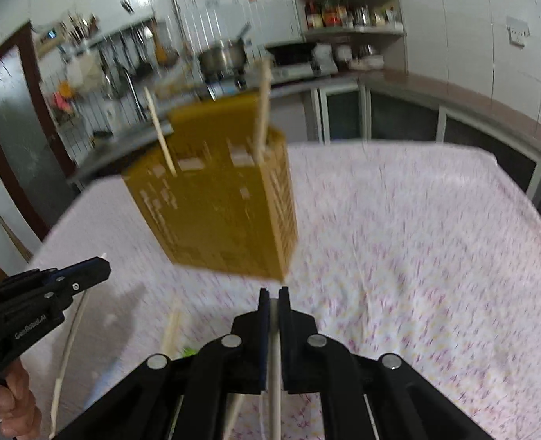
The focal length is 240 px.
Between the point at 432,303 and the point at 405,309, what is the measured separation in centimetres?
3.1

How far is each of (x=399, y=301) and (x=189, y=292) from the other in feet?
0.732

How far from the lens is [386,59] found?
1.364 m

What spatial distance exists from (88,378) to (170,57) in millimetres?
1506

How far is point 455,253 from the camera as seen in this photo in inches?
8.69

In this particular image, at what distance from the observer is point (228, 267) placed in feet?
0.834

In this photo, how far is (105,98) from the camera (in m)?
1.038

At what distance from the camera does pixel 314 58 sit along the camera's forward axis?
1.160 metres

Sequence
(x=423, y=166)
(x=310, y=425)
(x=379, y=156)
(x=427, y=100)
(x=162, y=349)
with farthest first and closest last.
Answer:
(x=427, y=100), (x=379, y=156), (x=423, y=166), (x=162, y=349), (x=310, y=425)

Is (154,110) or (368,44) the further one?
(368,44)

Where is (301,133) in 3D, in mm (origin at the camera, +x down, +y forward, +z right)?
(-472, 1255, 165)

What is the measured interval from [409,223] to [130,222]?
43.9cm

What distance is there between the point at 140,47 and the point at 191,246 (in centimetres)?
139.2

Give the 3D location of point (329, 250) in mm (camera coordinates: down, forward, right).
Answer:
(34, 265, 66)

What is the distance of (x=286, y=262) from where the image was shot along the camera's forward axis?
24.9cm

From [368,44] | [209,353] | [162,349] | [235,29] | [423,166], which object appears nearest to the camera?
[209,353]

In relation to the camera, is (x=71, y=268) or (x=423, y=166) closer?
(x=71, y=268)

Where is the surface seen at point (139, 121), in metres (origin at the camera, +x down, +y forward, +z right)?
(-0.583, 1.172, -0.757)

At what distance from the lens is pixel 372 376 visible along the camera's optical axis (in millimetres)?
64

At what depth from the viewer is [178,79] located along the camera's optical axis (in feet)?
3.992

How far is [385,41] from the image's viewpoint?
1264 mm

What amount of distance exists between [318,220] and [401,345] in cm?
18.3

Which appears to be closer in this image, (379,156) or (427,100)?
(379,156)
